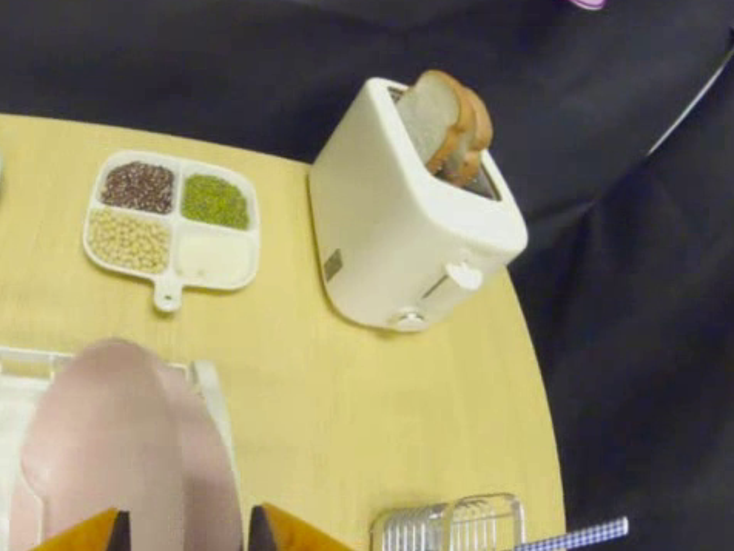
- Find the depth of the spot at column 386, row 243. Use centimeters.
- Roughly 41.4 centimetres.
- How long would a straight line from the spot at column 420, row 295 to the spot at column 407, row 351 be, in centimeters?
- Roughly 9.0 centimetres.
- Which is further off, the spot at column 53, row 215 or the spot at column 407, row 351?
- The spot at column 407, row 351.
